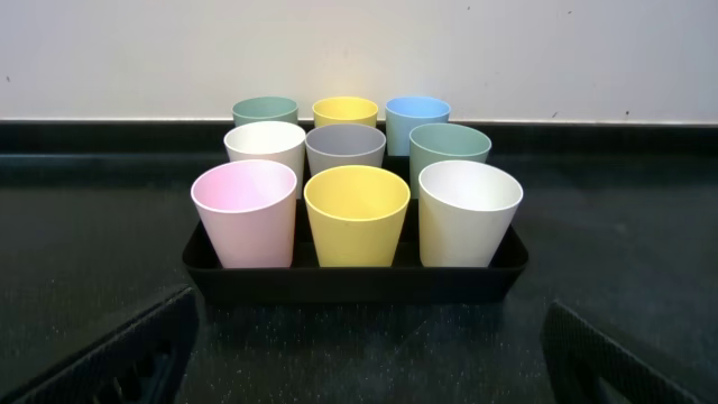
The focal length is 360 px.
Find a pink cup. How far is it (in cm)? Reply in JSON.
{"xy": [242, 191], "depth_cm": 29.1}
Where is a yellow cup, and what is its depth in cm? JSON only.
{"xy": [357, 195], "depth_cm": 29.7}
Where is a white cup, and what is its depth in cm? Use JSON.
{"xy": [469, 192], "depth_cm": 29.5}
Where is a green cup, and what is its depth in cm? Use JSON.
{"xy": [442, 140], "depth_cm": 36.6}
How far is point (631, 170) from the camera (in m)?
0.487
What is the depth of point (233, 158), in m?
0.326
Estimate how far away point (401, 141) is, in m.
0.413
